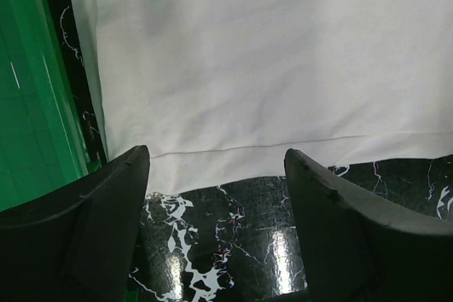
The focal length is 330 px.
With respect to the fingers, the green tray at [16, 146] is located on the left.
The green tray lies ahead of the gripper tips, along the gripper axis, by 2.1 in.
